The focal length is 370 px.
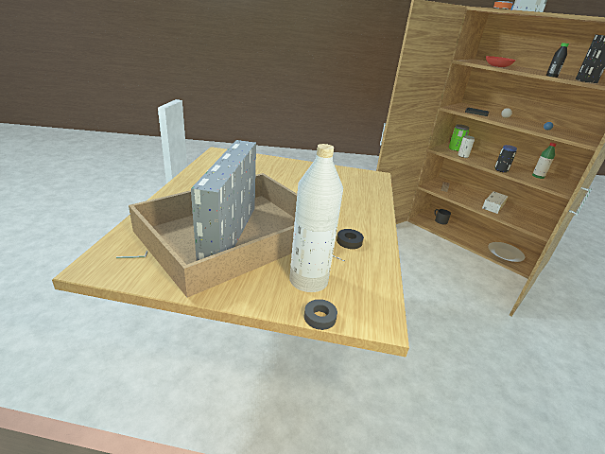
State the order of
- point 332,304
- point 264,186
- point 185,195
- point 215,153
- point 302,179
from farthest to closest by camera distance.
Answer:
point 215,153 → point 264,186 → point 185,195 → point 332,304 → point 302,179

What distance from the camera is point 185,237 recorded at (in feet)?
3.012

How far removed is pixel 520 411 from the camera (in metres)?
1.407

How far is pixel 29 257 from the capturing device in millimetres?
1918

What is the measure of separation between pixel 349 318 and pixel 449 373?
1.044 meters

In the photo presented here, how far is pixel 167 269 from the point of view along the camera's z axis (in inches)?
31.05

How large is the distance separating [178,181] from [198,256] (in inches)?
19.14

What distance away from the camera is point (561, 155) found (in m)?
2.102

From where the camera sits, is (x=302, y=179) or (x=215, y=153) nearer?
(x=302, y=179)

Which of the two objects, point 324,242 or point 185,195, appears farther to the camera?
point 185,195

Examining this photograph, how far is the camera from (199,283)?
74.8cm

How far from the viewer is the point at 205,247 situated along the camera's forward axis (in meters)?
0.781

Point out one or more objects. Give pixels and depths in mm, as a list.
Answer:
- bottle (316,222): 699 mm
- box (224,200): 758 mm

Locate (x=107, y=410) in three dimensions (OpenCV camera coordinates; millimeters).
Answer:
(-677, 637, 1267)

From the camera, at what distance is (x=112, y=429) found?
1.215 metres

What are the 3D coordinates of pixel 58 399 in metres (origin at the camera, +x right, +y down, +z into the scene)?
(-0.859, 0.607, 1.286)

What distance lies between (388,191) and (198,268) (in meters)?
0.775

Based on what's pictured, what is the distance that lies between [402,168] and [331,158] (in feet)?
5.710
